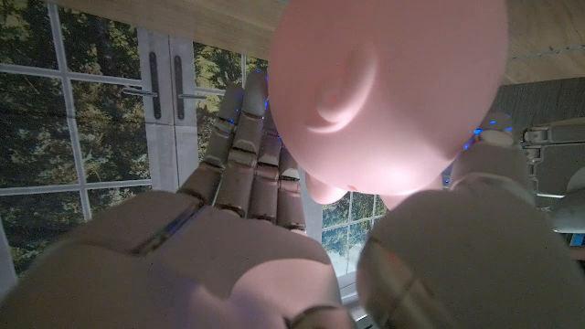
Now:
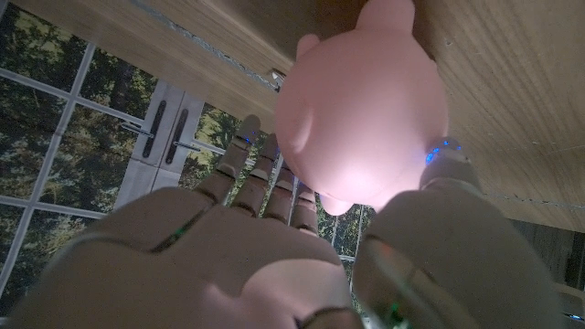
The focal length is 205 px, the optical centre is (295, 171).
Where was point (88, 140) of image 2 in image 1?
[99, 115]
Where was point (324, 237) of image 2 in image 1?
hidden
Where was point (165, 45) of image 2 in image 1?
out of view
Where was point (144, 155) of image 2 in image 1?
[157, 116]
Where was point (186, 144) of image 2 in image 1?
[190, 95]
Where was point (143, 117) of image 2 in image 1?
[139, 77]
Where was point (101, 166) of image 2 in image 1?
[123, 138]
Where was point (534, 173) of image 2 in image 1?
out of view
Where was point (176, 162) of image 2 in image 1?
[188, 115]
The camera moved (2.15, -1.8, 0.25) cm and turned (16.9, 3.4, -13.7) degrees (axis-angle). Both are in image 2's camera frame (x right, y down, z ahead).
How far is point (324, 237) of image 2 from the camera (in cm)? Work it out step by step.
In image 1: hidden, so can't triangulate
Estimated depth ≈ 70.3 cm
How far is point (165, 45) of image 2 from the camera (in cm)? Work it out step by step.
In image 1: out of view, so can't triangulate
Estimated depth ≈ 30.0 cm
